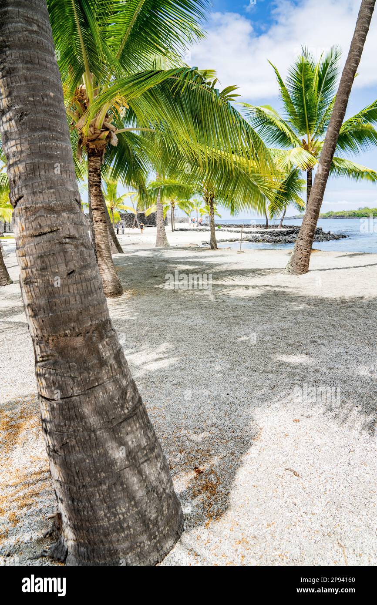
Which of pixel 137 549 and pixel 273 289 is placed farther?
pixel 273 289

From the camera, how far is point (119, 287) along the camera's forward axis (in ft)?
27.8

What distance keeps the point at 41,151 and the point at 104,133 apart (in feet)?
20.7

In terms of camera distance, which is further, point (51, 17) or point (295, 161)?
point (295, 161)

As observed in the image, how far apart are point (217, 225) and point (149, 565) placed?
52.1 meters

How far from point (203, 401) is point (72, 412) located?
2.08 meters

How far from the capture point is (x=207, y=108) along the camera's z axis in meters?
4.47

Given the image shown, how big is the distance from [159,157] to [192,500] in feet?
28.1

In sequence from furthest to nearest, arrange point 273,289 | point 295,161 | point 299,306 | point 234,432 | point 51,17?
point 295,161, point 273,289, point 299,306, point 51,17, point 234,432

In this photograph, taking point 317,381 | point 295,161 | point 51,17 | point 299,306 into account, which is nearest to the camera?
point 317,381

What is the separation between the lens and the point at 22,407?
3.49 meters

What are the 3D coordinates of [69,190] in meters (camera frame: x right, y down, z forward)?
(-0.57, -0.54, 1.58)

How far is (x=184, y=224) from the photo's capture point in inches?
2507

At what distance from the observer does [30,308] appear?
154 cm

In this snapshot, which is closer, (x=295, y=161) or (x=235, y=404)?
(x=235, y=404)

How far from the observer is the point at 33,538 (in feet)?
6.39

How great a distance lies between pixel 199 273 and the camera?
37.9 ft

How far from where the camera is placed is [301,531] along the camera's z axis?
76.6 inches

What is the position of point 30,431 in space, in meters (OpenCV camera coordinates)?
(-1.47, 1.20, 3.05)

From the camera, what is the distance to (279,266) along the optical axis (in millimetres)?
12430

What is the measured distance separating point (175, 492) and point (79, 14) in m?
6.27

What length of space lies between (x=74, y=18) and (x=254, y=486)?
639cm

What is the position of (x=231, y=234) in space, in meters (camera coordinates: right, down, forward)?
(4.74, -7.48, 36.12)
